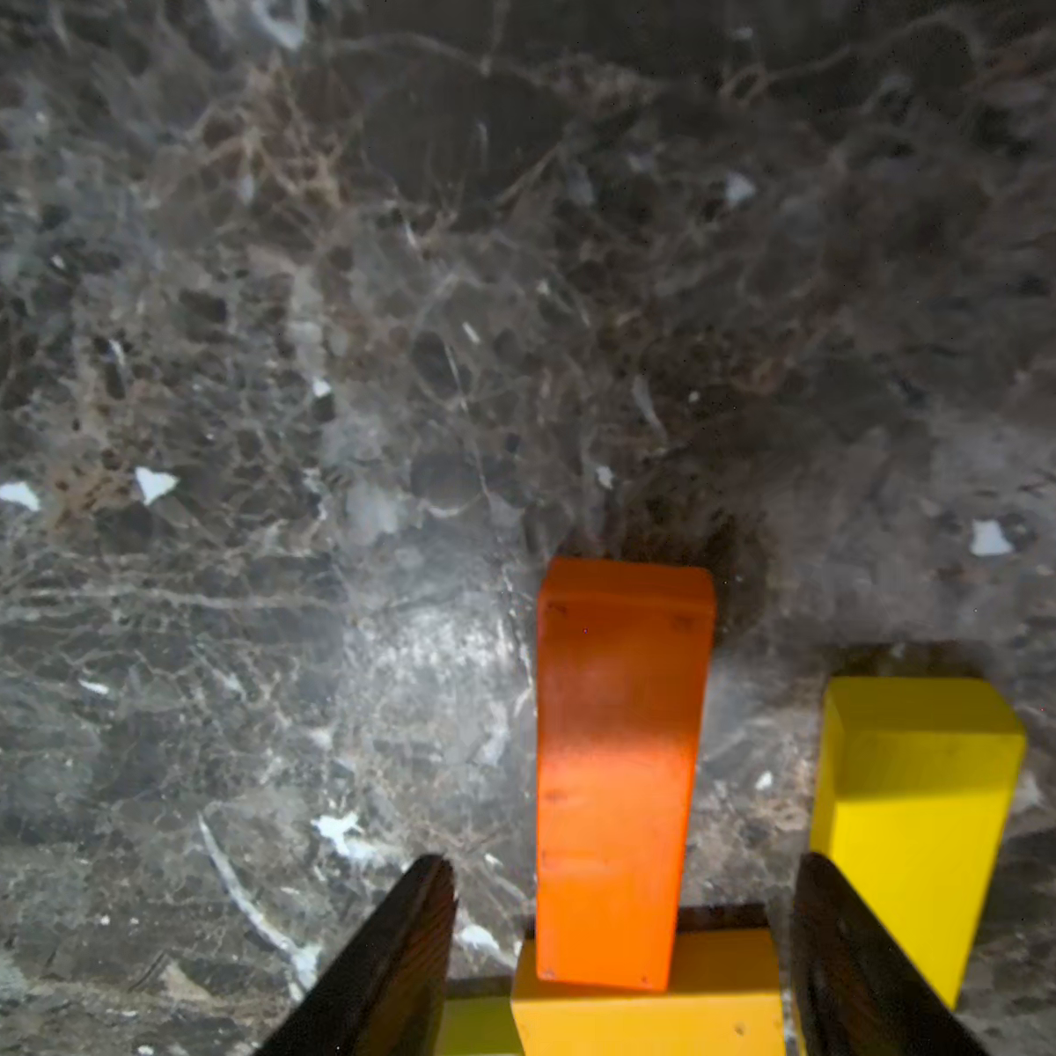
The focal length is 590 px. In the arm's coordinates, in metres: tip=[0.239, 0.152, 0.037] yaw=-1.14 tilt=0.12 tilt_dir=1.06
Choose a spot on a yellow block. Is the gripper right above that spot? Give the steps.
Yellow block: pixel (913, 806)
Spot straight below the gripper: (625, 801)
Gap right in the picture ≈ 0.051 m
Gap up in the picture ≈ 0.003 m
Picture right, in the arm's axes = (cos(yaw), sin(yaw)) = (cos(-1.14), sin(-1.14)) = (0.418, -0.909)
Picture up, in the arm's axes = (-sin(yaw), cos(yaw)) = (0.909, 0.418)
Move = gap right × picture right + gap up × picture up = 0.051 × (0.418, -0.909) + 0.003 × (0.909, 0.418) = (0.024, -0.045) m
Goal = tip + move = (0.239, 0.152) + (0.024, -0.045) = (0.263, 0.107) m
Length of the move = √(0.024² + (-0.045)²) = 0.051 m
Lined up (within 0.02 m)? 0.051 ≥ 0.02, so no
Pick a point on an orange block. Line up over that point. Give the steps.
Orange block: pixel (616, 769)
Spot straight below the gripper: (625, 801)
Gap right in the picture ≈ -0.002 m
Gap up in the picture ≈ 0.008 m
Picture right, in the arm's axes = (cos(yaw), sin(yaw)) = (cos(-1.14), sin(-1.14)) = (0.418, -0.909)
Picture up, in the arm's axes = (-sin(yaw), cos(yaw)) = (0.909, 0.418)
Move = gap right × picture right + gap up × picture up = -0.002 × (0.418, -0.909) + 0.008 × (0.909, 0.418) = (0.006, 0.005) m
Goal = tip + move = (0.239, 0.152) + (0.006, 0.005) = (0.245, 0.157) m
Length of the move = √(0.006² + 0.005²) = 0.008 m
Lined up to begin with (within 0.02 m)? 0.008 < 0.02, so yes
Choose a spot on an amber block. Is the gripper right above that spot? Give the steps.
Amber block: pixel (648, 1015)
Spot straight below the gripper: (625, 801)
Gap right in the picture ≈ 0.006 m
Gap up in the picture ≈ -0.057 m
Picture right, in the arm's axes = (cos(yaw), sin(yaw)) = (cos(-1.14), sin(-1.14)) = (0.418, -0.909)
Picture up, in the arm's axes = (-sin(yaw), cos(yaw)) = (0.909, 0.418)
Move = gap right × picture right + gap up × picture up = 0.006 × (0.418, -0.909) + (-0.057) × (0.909, 0.418) = (-0.049, -0.029) m
Goal = tip + move = (0.239, 0.152) + (-0.049, -0.029) = (0.190, 0.123) m
Length of the move = √((-0.049)² + (-0.029)²) = 0.057 m
Lined up (within 0.02 m)? 0.057 ≥ 0.02, so no
